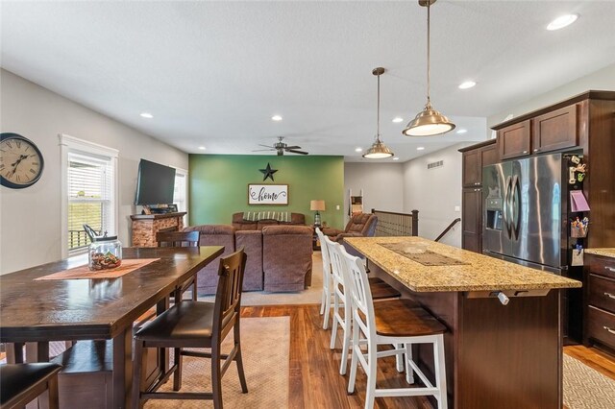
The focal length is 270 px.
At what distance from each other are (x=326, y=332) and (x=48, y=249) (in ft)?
11.1

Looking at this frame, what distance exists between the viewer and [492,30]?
7.00 ft

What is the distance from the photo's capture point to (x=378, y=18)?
1.99 meters

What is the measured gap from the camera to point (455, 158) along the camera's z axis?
6.61 meters

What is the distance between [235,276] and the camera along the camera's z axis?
1.70m

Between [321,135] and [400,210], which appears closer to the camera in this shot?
[321,135]

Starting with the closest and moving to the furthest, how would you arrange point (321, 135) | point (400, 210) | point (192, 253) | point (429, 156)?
1. point (192, 253)
2. point (321, 135)
3. point (429, 156)
4. point (400, 210)

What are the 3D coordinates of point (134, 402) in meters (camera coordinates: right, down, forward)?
(-0.91, 1.04, 1.39)

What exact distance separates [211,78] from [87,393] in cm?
287

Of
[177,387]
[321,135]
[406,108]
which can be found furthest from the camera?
[321,135]

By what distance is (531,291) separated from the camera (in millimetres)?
1401

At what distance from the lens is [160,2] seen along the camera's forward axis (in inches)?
71.7

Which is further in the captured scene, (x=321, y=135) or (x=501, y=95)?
(x=321, y=135)

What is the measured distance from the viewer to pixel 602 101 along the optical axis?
94.4 inches

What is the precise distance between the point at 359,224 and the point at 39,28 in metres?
6.07

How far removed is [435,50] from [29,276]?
3476 millimetres

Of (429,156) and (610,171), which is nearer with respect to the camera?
(610,171)

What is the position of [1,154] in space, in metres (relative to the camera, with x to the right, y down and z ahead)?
(-3.00, -0.49, 2.60)

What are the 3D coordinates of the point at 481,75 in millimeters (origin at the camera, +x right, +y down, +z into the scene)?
(1909, -1415, 2902)

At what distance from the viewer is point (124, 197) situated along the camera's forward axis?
15.2ft

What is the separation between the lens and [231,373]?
2123mm

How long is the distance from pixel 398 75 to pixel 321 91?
92 cm

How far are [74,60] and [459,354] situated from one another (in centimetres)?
394
